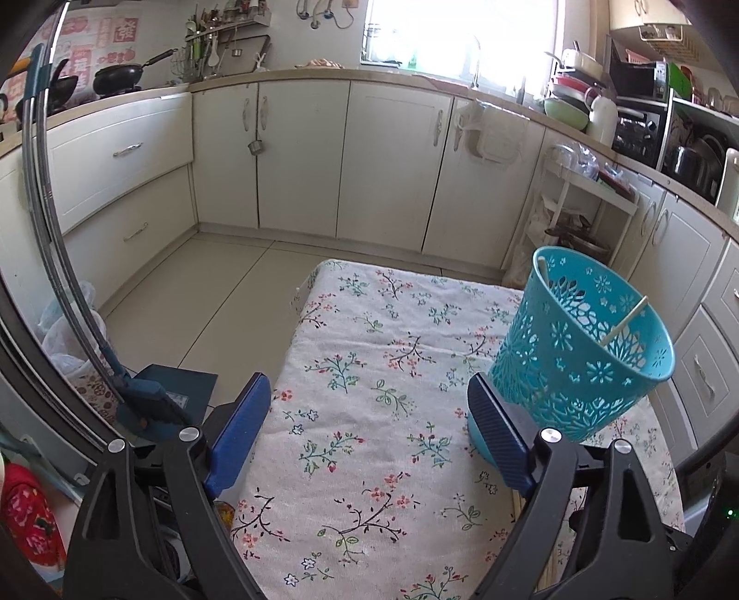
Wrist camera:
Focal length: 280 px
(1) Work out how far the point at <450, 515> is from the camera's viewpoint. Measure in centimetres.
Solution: 16.3
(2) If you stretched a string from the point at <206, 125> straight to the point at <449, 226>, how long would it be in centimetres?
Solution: 111.6
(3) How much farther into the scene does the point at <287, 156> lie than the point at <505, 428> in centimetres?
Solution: 90.2
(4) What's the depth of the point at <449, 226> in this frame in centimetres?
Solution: 107.9
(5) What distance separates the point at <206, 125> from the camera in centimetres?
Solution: 89.1
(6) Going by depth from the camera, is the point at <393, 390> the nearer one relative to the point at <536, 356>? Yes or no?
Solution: no
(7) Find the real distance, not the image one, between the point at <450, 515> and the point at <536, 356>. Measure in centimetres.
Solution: 13.7
